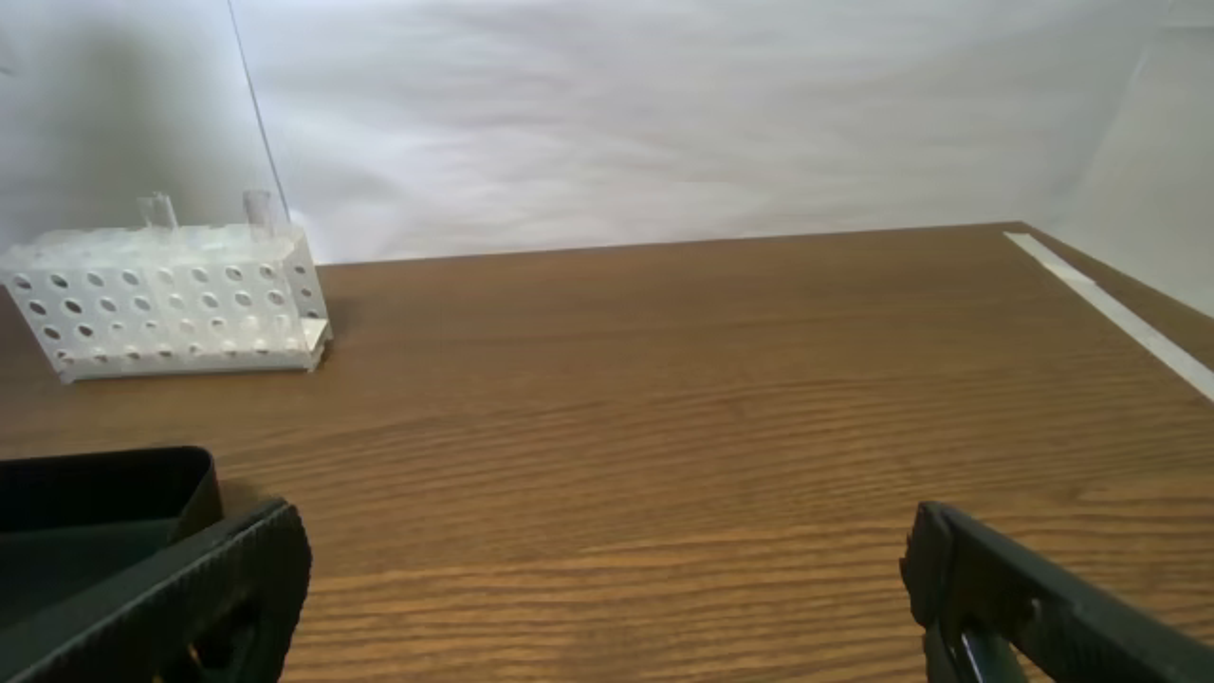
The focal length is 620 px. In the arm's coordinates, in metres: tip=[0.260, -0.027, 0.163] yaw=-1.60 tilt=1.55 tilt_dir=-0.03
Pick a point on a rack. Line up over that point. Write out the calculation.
Rack: at (167, 304)
Where the gripper would land: below the picture
Offset right in the picture ≈ -0.305 m
Offset up in the picture ≈ 0.305 m
Picture right, in the arm's axes = (cos(yaw), sin(yaw)) = (cos(-1.60), sin(-1.60)) = (-0.029, -1.000)
Picture up, in the arm's axes = (-sin(yaw), cos(yaw)) = (1.000, -0.029)
Move = offset right * picture right + offset up * picture up = -0.305 * (-0.029, -1.000) + 0.305 * (1.000, -0.029) = (0.314, 0.296) m
Goal = tip + move = (0.260, -0.027) + (0.314, 0.296) = (0.574, 0.269) m
Length of the move = sqrt(0.314^2 + 0.296^2) = 0.432 m
Lined up to begin with (within 0.02 m)? 0.432 >= 0.02, so no
